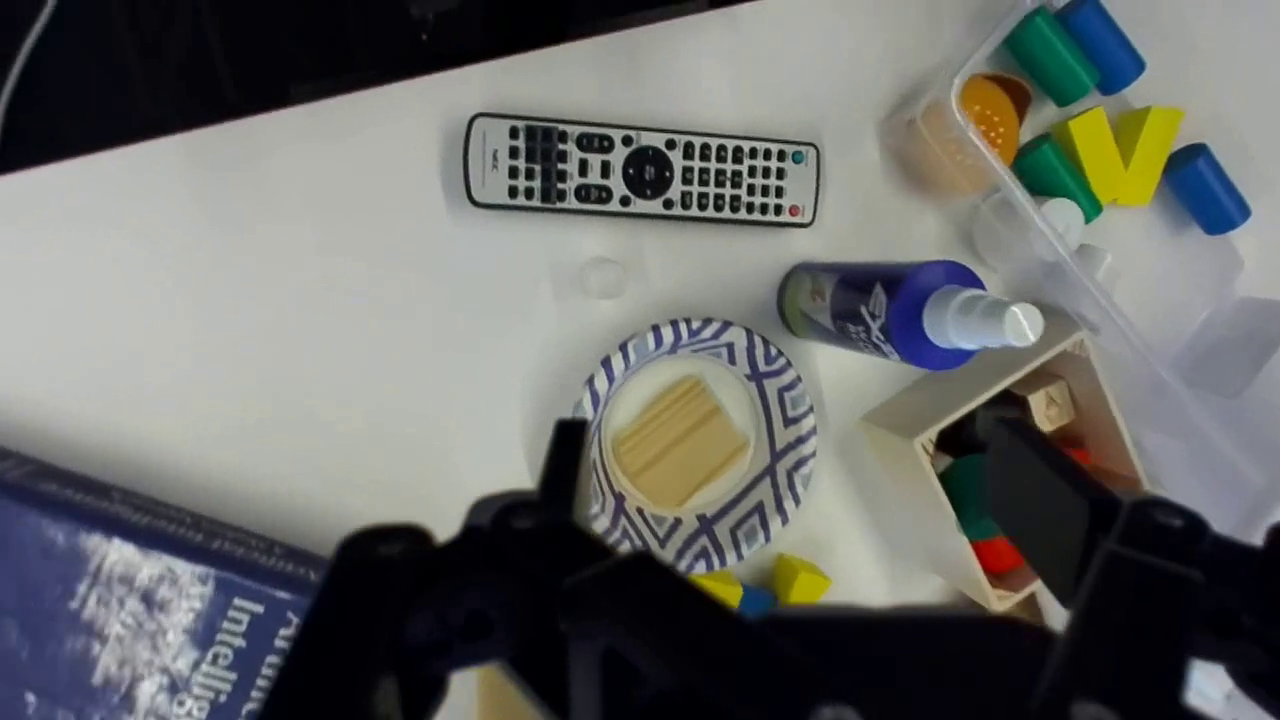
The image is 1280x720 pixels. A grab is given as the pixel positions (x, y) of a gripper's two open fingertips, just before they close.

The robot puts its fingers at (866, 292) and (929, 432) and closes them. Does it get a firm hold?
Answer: No

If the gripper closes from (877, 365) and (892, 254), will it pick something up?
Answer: No

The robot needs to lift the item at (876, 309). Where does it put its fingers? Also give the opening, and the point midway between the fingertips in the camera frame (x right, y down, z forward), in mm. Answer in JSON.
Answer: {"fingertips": [[910, 382], [1007, 253]], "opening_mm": 73, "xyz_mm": [140, -20, 327]}

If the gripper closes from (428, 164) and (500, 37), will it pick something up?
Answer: No

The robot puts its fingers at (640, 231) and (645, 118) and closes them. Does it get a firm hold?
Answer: Yes

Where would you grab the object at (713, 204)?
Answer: [[642, 235], [648, 114]]

